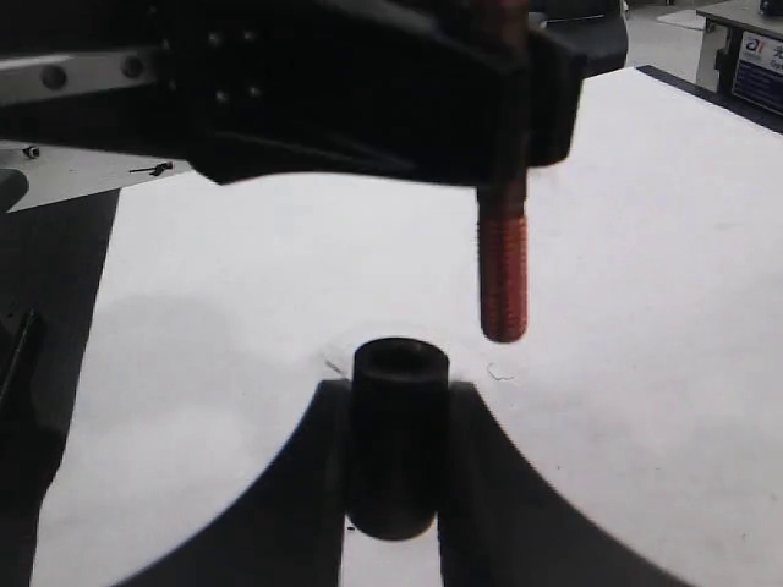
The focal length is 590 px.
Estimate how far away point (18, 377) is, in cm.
39.4
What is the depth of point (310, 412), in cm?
10.1
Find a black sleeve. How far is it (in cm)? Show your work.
Location: (399, 446)
Opposite edges: (393, 541), (401, 338)
Apparent size = √((401 - 393)² + (541 - 338)²) = 203 px
Actual size ≈ 3.4 cm
Depth = focal length × actual size / apparent size = 590 × 3.4 / 203 = 9.9 cm
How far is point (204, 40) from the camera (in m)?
0.114
